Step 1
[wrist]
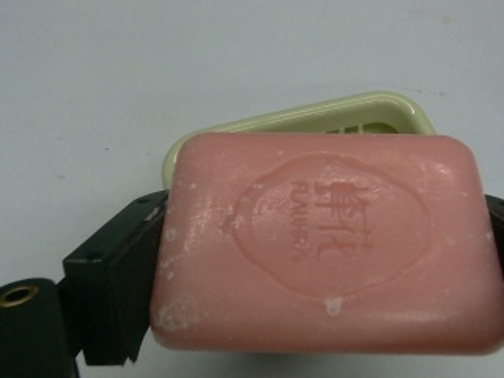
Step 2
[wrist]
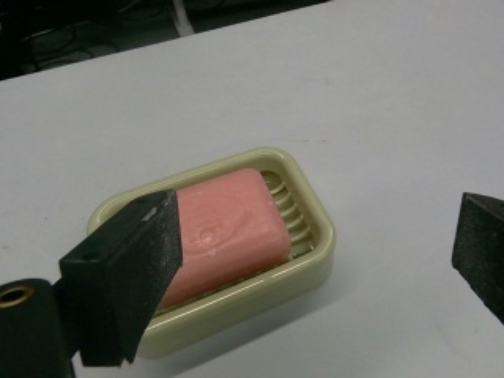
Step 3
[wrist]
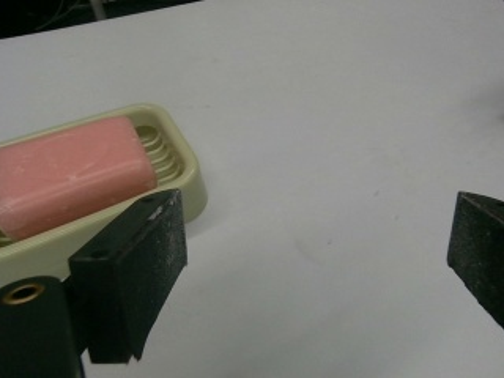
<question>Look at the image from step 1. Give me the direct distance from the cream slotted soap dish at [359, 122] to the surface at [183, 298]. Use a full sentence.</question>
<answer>The actual distance between the cream slotted soap dish at [359, 122] and the surface at [183, 298] is close to 5.1 inches.</answer>
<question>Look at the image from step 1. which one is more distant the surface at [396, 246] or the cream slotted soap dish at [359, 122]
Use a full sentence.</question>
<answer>Of the surface at [396, 246] and the cream slotted soap dish at [359, 122], the one sitting further away is the cream slotted soap dish at [359, 122].</answer>
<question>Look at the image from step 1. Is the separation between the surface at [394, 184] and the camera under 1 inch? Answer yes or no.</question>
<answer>No.</answer>
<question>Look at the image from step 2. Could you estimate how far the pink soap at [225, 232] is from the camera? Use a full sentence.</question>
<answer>The camera's distance to the pink soap at [225, 232] comes out to 6.6 inches.</answer>
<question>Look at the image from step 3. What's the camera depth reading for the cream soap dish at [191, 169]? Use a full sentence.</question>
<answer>Measured from the camera, the cream soap dish at [191, 169] is 8.0 inches away.</answer>
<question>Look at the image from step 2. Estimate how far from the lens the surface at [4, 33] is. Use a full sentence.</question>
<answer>From the lens, the surface at [4, 33] is about 56.5 inches away.</answer>
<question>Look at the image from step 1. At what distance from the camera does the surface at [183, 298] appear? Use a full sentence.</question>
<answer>The camera sees the surface at [183, 298] at a depth of 2.5 inches.</answer>
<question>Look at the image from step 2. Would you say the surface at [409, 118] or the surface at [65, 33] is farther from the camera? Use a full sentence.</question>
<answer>From the camera's viewpoint, the farther of the surface at [409, 118] and the surface at [65, 33] is the surface at [65, 33].</answer>
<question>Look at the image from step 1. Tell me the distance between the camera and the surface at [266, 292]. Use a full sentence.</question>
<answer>The surface at [266, 292] is at a depth of 2.4 inches.</answer>
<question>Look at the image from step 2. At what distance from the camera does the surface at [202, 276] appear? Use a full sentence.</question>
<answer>The surface at [202, 276] lies at roughly 6.4 inches from the camera.</answer>
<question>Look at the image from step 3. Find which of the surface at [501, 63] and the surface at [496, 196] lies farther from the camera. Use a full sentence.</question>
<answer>Of the two, the surface at [501, 63] and the surface at [496, 196], the farther is the surface at [501, 63].</answer>
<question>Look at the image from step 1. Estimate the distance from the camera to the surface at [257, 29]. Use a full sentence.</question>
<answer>The surface at [257, 29] lies at roughly 9.1 inches from the camera.</answer>
